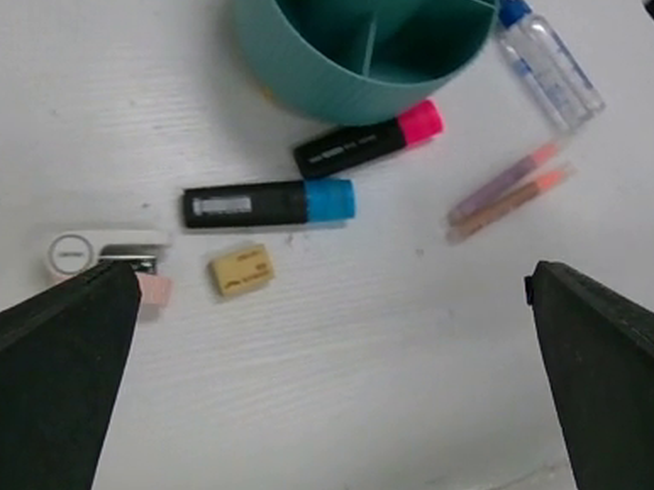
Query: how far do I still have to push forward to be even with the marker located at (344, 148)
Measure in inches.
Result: 8.4in
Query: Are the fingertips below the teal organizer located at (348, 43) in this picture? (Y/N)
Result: Y
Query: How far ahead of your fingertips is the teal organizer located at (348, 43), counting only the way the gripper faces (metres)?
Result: 0.233m
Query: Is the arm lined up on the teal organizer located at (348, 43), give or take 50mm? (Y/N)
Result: N
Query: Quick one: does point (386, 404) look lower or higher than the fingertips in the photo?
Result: lower
